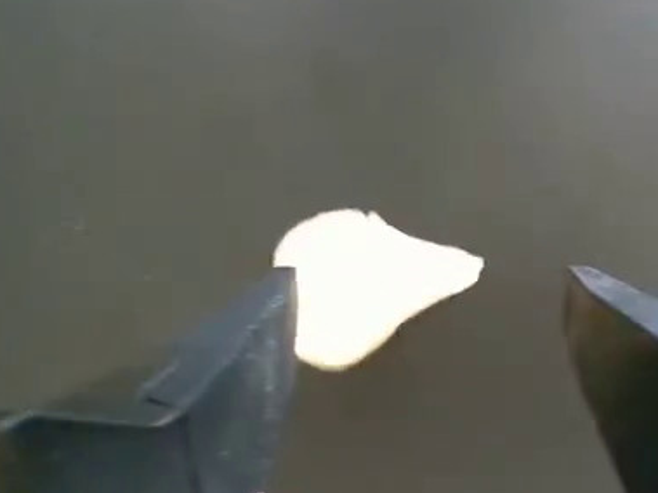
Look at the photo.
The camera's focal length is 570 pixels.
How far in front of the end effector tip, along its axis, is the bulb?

Looks like 0.064 metres.

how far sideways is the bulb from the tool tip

0.022 metres left or so.

